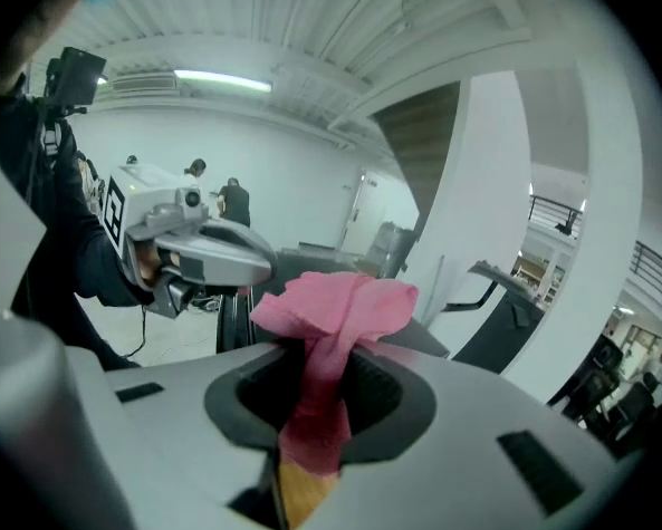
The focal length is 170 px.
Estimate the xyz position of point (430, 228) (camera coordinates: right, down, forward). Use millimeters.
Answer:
(699, -250, 1082)

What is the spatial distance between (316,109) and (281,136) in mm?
829

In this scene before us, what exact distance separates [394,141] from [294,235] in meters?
2.588

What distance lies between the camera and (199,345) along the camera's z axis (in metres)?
1.233

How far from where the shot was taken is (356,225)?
13.141 ft

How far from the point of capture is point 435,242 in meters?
1.097

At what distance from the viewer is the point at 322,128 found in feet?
8.089

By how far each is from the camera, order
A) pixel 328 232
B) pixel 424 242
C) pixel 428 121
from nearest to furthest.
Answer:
pixel 424 242 → pixel 428 121 → pixel 328 232

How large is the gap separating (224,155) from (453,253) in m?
3.653

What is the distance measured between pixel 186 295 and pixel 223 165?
343.0 cm

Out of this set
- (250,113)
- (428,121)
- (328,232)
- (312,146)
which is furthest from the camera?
(328,232)

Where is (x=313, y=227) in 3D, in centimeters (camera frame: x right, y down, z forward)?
(-39.0, -83.7, 362.7)

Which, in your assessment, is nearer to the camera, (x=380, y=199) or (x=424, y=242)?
(x=424, y=242)

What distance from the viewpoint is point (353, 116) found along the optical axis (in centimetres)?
182.4

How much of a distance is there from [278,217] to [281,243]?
58.9cm

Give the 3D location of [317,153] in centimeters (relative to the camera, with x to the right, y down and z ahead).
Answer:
(-24.5, -224.1, 297.5)

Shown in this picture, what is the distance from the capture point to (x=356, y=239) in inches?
164.30

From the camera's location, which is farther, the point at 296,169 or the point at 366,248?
the point at 366,248

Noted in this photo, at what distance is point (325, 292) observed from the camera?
102 millimetres

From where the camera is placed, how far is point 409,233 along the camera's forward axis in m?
2.340

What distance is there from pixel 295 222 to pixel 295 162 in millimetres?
1231

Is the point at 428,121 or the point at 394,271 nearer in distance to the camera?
the point at 428,121

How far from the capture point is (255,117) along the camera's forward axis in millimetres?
2239
